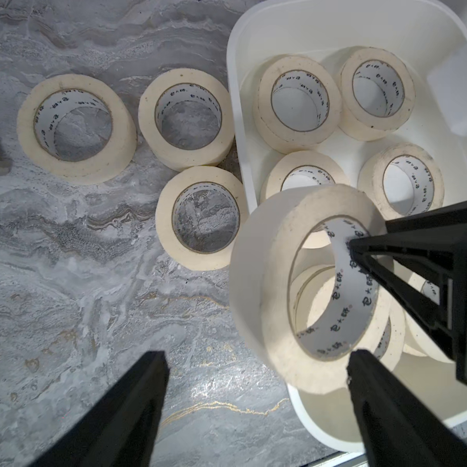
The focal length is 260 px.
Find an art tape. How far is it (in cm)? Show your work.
Location: (264, 109)
Endpoints: (293, 151), (305, 57)
Span in pixels = √((305 - 293)² + (151 - 57)²) = 95 px
Actual span ≈ 12.1 cm
Distance from the camera = focal length × actual span / span in pixels = 260 × 12.1 / 95 = 33.1 cm
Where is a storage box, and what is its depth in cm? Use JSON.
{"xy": [335, 24], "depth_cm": 34.2}
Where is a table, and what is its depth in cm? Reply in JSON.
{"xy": [11, 302], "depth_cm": 29.4}
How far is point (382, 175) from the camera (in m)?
0.349
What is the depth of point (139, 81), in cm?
34.7
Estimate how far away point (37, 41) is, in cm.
33.2
